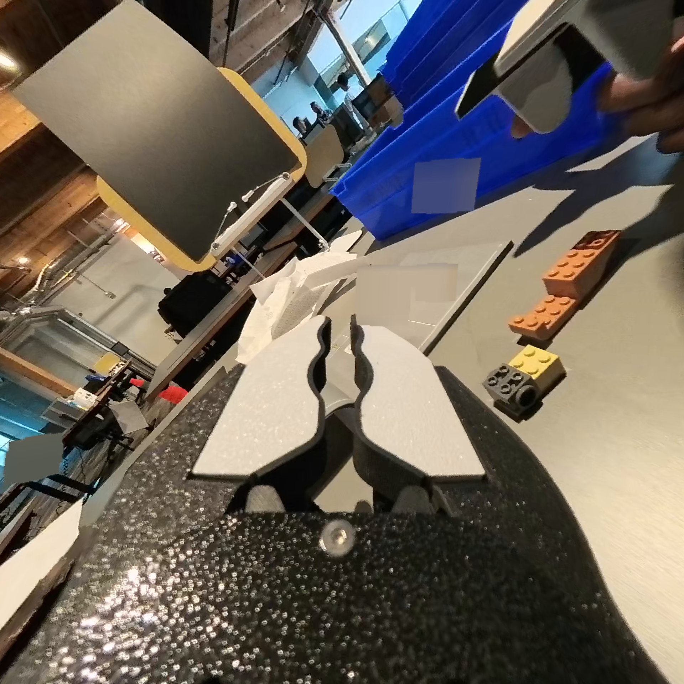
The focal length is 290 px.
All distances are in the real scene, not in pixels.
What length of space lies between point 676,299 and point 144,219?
2.202 ft

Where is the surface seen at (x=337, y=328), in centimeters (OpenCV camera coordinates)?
(-0.6, -1.5, 34.0)

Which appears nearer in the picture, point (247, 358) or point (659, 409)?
point (659, 409)

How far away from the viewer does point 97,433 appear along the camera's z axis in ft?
12.126

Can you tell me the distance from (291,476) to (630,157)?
1.019 ft

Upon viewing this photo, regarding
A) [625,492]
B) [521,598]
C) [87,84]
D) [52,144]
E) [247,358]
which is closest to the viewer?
[521,598]

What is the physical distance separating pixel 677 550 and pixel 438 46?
0.755 meters

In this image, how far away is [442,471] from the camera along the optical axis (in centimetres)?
6.3

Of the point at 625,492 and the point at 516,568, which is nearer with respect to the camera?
the point at 516,568

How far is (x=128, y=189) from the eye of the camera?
0.511m

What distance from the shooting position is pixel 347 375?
0.254m

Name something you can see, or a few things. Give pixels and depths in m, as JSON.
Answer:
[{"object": "orange brick", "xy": [577, 266], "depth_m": 0.153}, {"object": "orange plate", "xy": [540, 314], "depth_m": 0.163}, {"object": "yellow brick", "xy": [537, 361], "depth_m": 0.140}, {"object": "dark grey brick", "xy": [511, 388], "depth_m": 0.135}]

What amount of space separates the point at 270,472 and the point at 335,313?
1.054 ft

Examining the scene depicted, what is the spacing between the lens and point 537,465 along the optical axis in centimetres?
6.5

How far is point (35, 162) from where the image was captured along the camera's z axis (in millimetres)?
3786

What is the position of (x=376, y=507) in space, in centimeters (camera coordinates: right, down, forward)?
(1.9, 9.1, 15.8)

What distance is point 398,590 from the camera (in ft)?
0.141

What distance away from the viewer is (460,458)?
66mm
